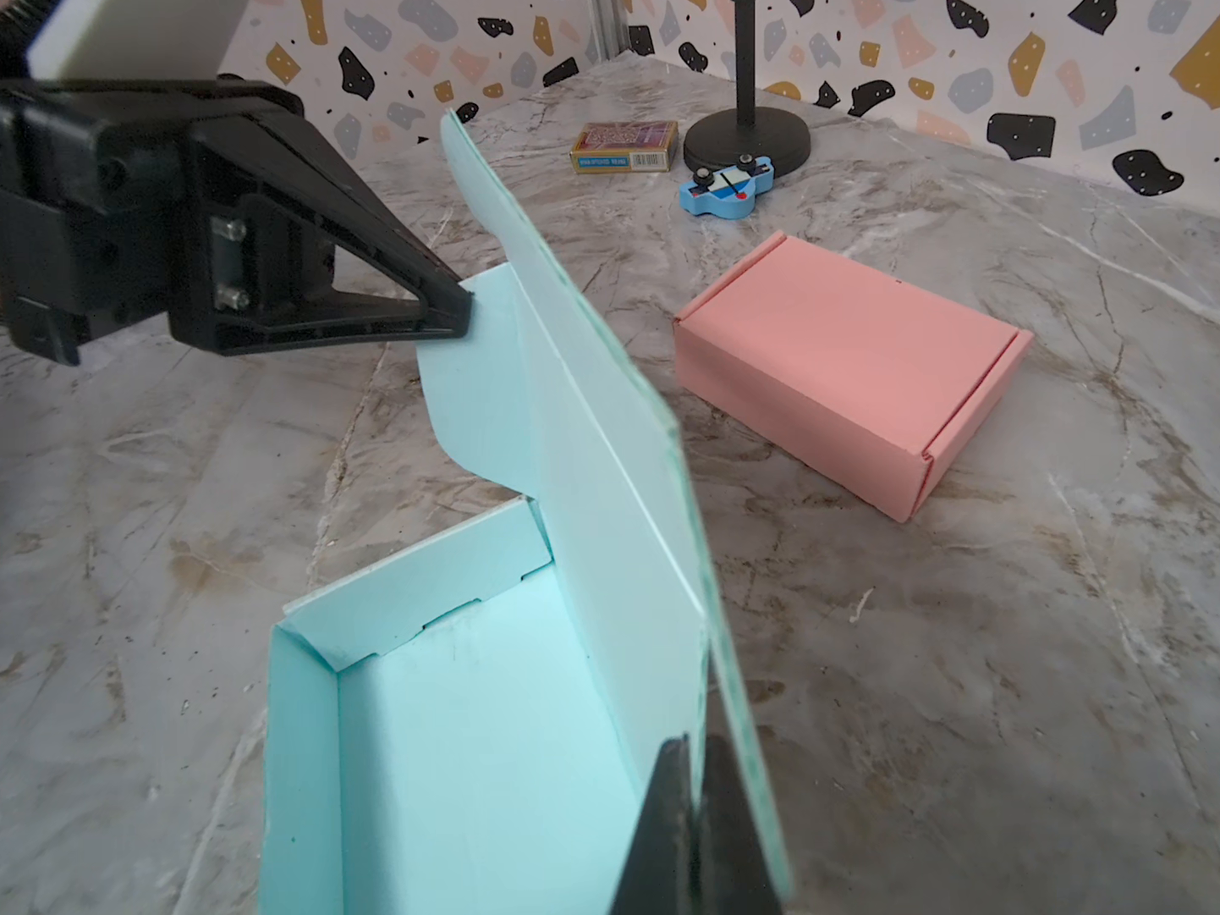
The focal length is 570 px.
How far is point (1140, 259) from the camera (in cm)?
37.6
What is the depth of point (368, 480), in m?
0.313
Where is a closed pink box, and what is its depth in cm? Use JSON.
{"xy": [853, 363], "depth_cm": 27.7}
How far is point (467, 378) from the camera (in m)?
0.210
